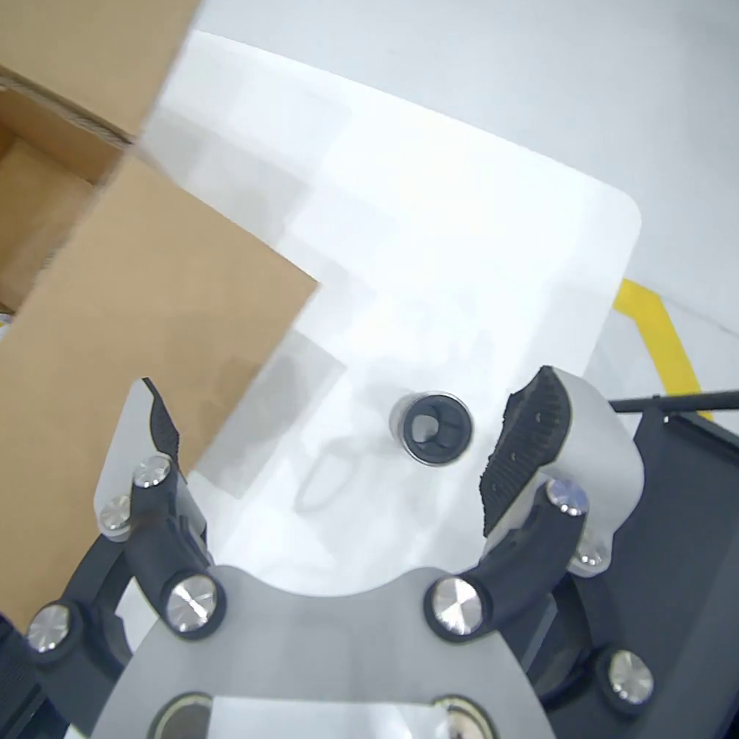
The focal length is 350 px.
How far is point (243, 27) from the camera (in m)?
1.138
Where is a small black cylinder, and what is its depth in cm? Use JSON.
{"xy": [434, 429], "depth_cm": 26.9}
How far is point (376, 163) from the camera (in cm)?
34.1
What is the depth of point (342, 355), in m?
0.321
